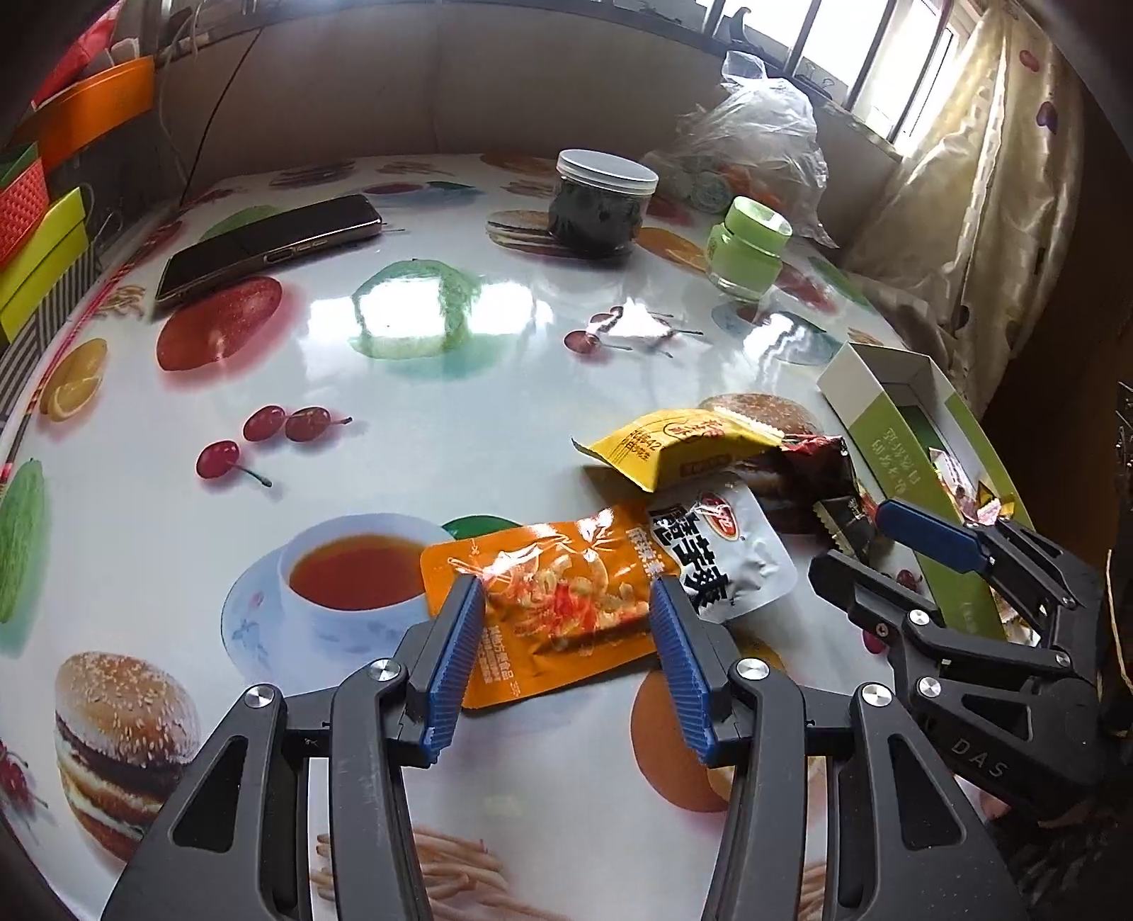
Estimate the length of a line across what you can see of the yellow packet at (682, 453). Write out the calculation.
Real size ≈ 2.7 cm
Endpoints: (668, 410), (691, 478)
Apparent size = sqrt((691 - 668)^2 + (478 - 410)^2) = 72 px
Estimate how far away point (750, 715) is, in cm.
6.9
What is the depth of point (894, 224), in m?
0.493
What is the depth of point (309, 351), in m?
0.170
